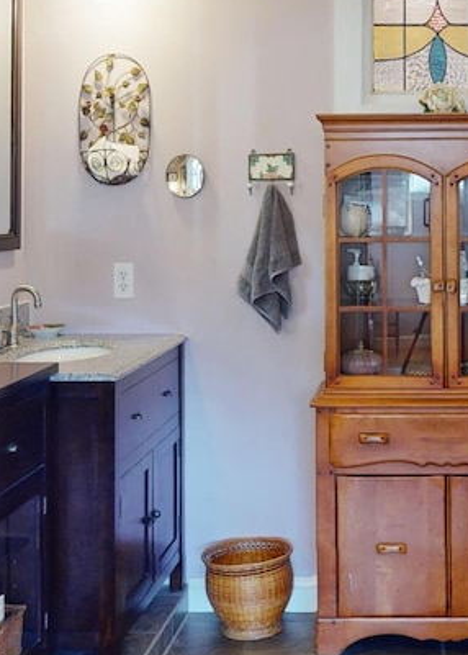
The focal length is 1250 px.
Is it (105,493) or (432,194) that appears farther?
(432,194)

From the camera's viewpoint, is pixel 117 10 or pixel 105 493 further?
pixel 117 10

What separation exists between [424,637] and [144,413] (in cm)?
111

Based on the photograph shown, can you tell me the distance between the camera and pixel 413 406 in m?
3.85

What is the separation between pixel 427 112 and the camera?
13.4 ft

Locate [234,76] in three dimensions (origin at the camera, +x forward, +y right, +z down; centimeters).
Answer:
(438, 0, -85)

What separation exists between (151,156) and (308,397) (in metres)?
0.99

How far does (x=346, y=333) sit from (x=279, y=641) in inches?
40.6

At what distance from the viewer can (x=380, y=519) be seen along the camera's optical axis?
3.84m

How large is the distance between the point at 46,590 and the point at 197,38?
204 cm

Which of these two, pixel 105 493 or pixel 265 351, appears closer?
pixel 105 493

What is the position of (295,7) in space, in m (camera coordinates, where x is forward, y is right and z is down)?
(4.36, 0.21, -1.07)

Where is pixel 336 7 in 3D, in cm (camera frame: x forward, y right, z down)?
(433, 34, -107)

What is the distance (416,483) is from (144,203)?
1.39 m

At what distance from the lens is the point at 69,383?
332cm

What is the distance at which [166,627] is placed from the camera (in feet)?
13.2

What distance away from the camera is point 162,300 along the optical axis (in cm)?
442

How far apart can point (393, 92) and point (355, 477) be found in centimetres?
137

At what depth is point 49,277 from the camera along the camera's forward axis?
4454mm

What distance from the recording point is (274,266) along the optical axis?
4.22 meters

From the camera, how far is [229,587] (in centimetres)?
400
